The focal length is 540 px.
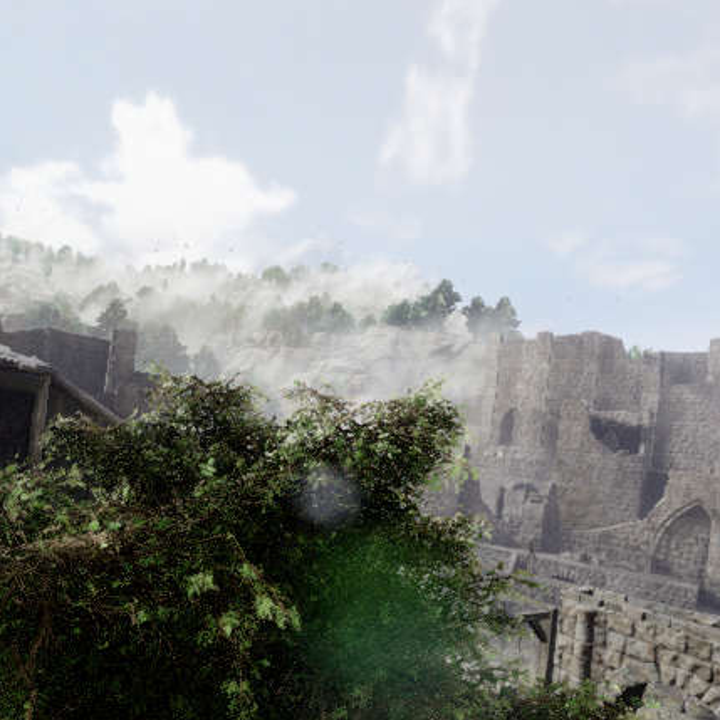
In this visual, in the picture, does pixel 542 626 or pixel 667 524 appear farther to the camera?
pixel 667 524

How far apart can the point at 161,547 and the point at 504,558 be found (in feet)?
107

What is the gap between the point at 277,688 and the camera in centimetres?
383

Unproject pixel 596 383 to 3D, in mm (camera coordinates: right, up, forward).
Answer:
(22136, -2766, 54562)

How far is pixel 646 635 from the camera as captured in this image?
14428 millimetres

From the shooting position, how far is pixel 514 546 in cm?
3559

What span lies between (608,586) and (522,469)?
22.8 metres

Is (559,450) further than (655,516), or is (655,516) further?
(559,450)

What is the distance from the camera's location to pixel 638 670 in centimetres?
1424

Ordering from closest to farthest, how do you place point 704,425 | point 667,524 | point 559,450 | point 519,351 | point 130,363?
point 667,524
point 130,363
point 559,450
point 704,425
point 519,351

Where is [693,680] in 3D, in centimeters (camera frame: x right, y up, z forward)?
(814, -798, 1344)

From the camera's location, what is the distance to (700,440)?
163 ft

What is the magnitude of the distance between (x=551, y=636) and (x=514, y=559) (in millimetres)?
18664

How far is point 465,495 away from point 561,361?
2422cm

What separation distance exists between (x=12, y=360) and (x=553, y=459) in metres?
49.6

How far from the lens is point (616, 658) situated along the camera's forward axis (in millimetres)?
14718

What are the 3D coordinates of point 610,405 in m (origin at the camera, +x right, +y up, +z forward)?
(23.07, -4.77, 53.63)

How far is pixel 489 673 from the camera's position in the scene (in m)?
4.43

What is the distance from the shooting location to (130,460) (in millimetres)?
6697

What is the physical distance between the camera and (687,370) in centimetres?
5987

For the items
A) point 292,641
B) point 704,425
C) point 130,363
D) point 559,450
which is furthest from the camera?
point 704,425

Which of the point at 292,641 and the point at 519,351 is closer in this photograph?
the point at 292,641

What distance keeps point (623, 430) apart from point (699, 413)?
25.4ft
